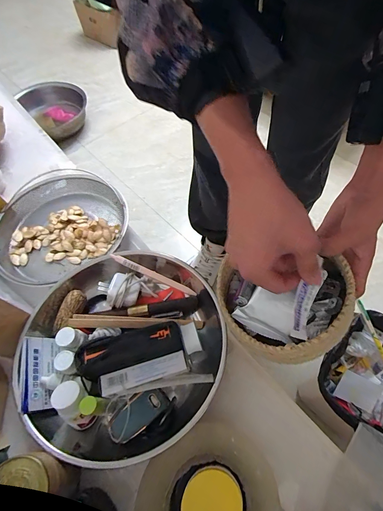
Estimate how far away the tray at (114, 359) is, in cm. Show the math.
Edge pixels: (119, 252), (119, 467)
True size ≈ 28.4 cm
Size in pixels = 467 − 252 = 215 px
Focal length ≈ 290 px
Distance from the camera = focal length × true size / size in pixels = 290 × 28.4 / 215 = 38.3 cm
